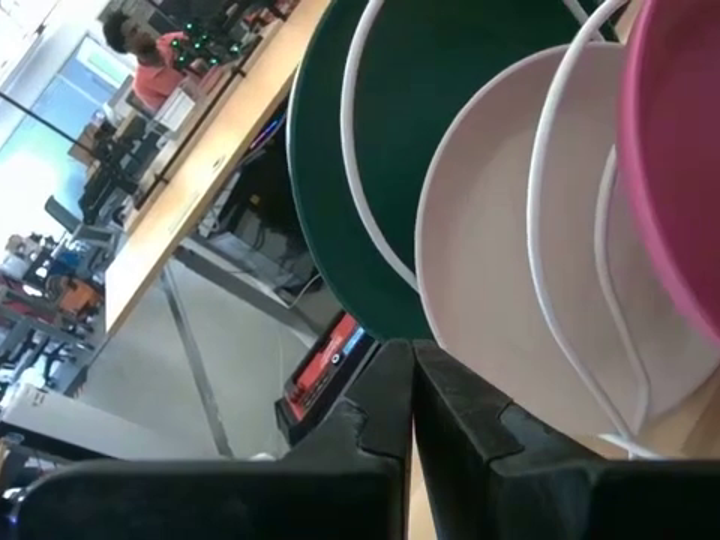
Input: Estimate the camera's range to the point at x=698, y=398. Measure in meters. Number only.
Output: 0.255
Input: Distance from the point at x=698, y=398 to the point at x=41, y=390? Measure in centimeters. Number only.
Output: 167.6
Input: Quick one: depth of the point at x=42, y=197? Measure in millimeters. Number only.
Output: 3920
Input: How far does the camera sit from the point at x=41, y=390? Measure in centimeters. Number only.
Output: 145.2
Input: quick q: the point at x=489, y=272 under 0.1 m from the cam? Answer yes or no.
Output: no
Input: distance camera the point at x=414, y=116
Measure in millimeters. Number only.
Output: 244
